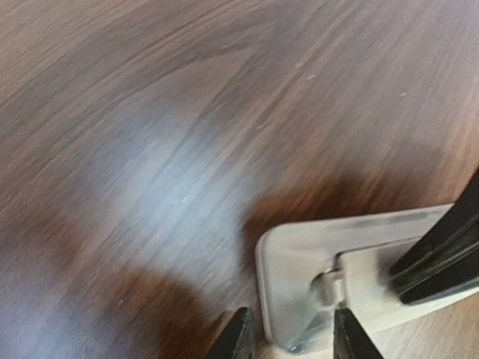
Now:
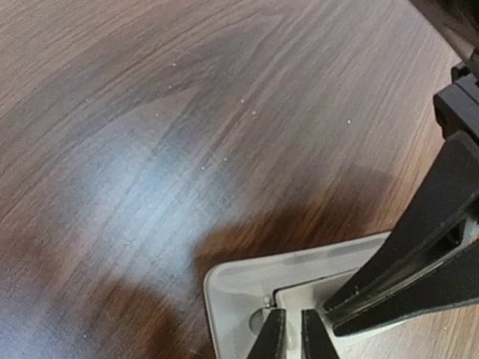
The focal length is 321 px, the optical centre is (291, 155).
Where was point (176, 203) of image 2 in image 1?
[230, 161]
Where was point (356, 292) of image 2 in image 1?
[427, 254]
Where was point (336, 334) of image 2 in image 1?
[403, 302]
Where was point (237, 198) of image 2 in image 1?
[294, 160]
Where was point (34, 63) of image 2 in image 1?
[82, 19]
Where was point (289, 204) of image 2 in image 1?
[347, 170]
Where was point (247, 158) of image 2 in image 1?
[304, 121]
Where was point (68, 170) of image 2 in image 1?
[114, 123]
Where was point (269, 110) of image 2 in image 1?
[326, 76]
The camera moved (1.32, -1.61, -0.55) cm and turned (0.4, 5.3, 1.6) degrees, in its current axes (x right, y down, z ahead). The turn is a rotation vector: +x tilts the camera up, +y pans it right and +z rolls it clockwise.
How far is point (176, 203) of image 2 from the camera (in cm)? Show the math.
Match in image 1: (230, 161)
Lens distortion: too large to triangulate
Depth: about 13.0 cm
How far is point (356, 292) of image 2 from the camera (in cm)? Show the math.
Match in image 1: (427, 254)
Lens distortion: too large to triangulate
Depth: about 9.9 cm
